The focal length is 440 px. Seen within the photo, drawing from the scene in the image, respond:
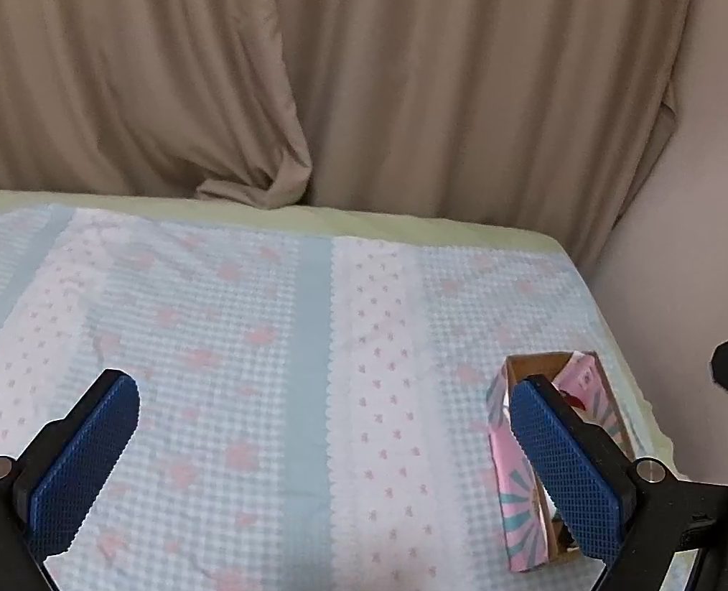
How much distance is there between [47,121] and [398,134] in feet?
2.990

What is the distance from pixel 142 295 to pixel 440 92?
0.753 meters

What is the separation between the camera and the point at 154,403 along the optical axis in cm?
60.0

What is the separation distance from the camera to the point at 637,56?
2.553 feet

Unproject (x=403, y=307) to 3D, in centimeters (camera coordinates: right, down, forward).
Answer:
(7.3, 2.3, 82.6)

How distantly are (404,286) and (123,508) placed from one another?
63.1 centimetres

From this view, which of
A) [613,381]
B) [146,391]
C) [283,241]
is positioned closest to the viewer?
[146,391]

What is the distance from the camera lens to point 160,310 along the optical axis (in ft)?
2.379

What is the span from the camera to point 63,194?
0.931m

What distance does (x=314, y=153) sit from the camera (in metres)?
1.006

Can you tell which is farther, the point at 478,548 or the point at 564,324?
the point at 564,324

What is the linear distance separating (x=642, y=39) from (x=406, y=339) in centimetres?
87.1

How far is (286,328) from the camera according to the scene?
2.464 ft

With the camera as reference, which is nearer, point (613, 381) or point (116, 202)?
point (613, 381)

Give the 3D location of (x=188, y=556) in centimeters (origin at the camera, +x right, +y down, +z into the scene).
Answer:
(-20.8, 33.4, 45.3)

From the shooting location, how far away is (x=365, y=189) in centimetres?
108.8

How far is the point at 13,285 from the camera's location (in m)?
0.683

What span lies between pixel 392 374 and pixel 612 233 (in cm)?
77.3

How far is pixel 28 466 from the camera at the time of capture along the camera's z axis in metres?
0.060

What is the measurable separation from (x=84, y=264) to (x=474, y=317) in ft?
2.571

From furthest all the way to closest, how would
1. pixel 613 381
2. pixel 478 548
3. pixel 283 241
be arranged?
pixel 283 241 > pixel 613 381 > pixel 478 548

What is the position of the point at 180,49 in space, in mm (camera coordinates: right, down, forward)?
(-398, -539, 802)

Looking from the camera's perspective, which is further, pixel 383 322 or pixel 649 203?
pixel 649 203
